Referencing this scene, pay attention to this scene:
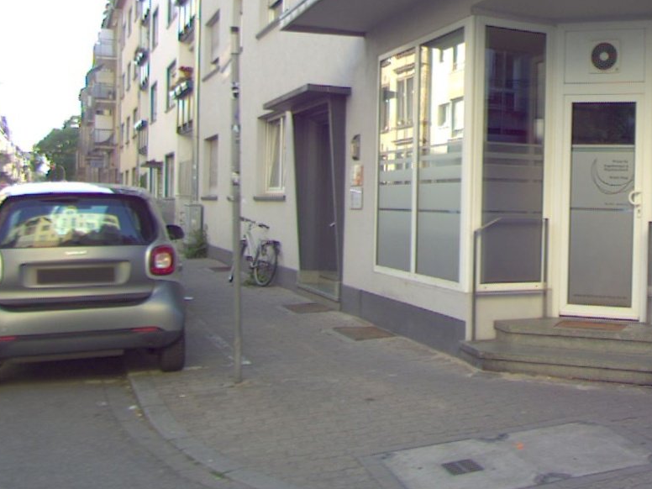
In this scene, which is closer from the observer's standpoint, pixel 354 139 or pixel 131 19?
pixel 354 139

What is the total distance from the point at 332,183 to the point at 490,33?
306 centimetres

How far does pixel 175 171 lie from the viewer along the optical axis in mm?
26902

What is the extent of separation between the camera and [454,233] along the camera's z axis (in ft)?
24.3

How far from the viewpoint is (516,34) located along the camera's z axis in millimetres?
8606

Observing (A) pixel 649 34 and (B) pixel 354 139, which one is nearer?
(A) pixel 649 34

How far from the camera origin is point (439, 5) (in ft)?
25.3

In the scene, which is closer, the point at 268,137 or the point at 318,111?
the point at 318,111

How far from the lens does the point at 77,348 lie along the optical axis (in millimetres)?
7067

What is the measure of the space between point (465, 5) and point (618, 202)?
7.27 ft

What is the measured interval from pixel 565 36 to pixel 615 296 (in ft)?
7.82

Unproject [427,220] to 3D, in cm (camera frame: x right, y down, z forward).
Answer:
(101, -22, 818)

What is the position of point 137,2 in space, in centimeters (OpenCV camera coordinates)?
(-815, -1038, 3905)

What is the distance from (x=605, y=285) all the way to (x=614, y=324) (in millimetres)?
461

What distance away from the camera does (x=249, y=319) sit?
10.00 m

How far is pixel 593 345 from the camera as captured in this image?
266 inches

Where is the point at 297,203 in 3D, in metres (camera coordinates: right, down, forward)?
(-0.37, -0.59, 12.64)

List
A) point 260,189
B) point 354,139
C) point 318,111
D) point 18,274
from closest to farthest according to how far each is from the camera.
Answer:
1. point 18,274
2. point 354,139
3. point 318,111
4. point 260,189

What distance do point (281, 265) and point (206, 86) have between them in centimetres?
857

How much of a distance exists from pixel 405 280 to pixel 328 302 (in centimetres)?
253

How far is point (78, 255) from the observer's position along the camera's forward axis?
7033mm

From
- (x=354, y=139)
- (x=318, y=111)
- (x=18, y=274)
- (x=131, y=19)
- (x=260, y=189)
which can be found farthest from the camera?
(x=131, y=19)

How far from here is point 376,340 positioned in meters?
8.36
